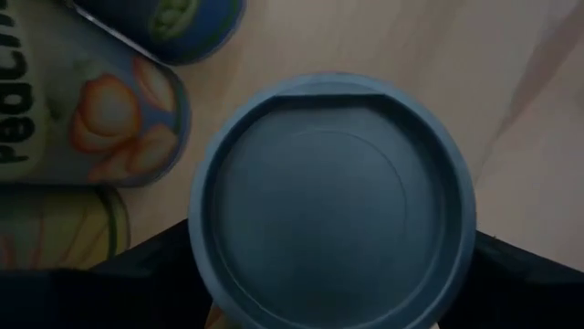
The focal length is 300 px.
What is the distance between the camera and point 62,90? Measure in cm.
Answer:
Point 62,90 appears at a camera distance of 8.5cm.
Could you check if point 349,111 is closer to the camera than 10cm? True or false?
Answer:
True
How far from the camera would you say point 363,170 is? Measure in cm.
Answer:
The distance from the camera to point 363,170 is 7.6cm.
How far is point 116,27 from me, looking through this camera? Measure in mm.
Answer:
The depth of point 116,27 is 113mm.
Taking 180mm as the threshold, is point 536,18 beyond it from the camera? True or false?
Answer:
False
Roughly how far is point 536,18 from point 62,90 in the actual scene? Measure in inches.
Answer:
The direct distance between point 536,18 and point 62,90 works out to 6.6in.
